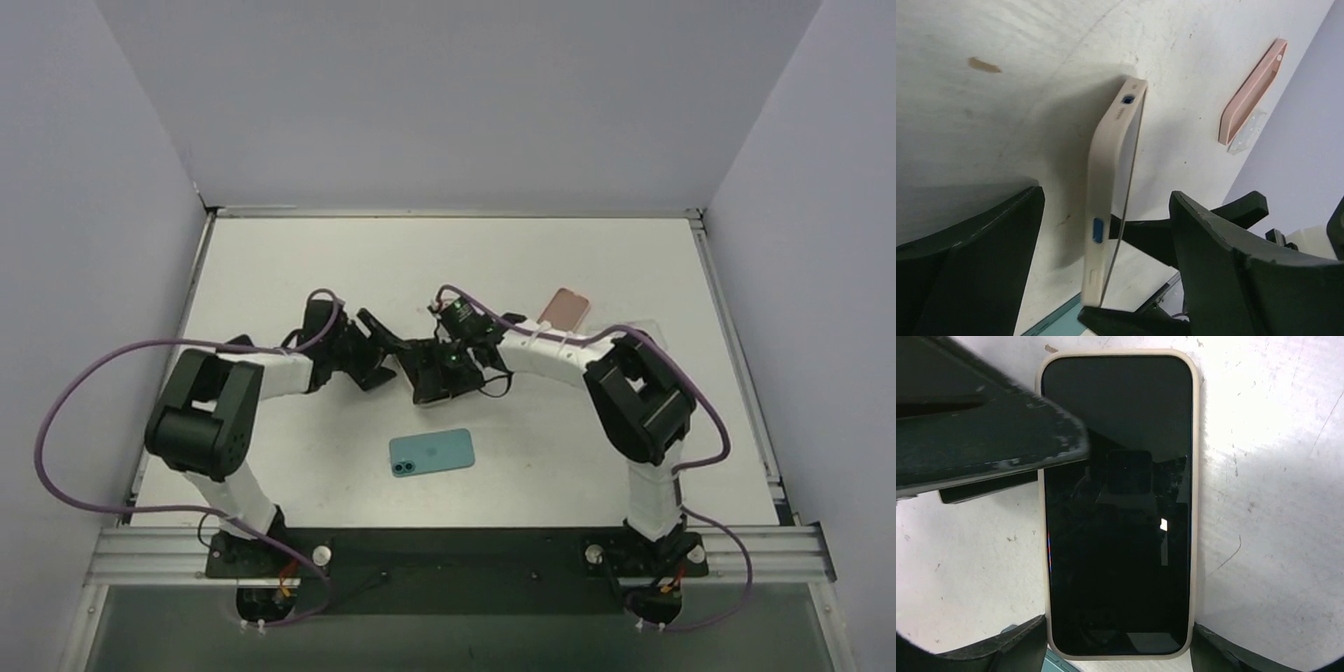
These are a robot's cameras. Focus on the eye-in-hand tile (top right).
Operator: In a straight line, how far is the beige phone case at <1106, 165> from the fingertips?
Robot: 2.9 cm
